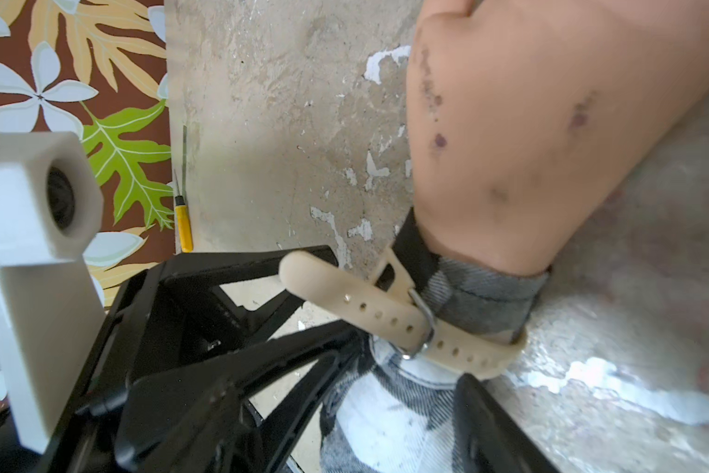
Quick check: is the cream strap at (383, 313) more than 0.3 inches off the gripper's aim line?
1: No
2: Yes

2

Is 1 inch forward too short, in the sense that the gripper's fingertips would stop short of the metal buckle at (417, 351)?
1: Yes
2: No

2

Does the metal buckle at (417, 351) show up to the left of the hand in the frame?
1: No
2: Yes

1

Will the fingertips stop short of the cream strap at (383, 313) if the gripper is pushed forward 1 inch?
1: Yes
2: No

2

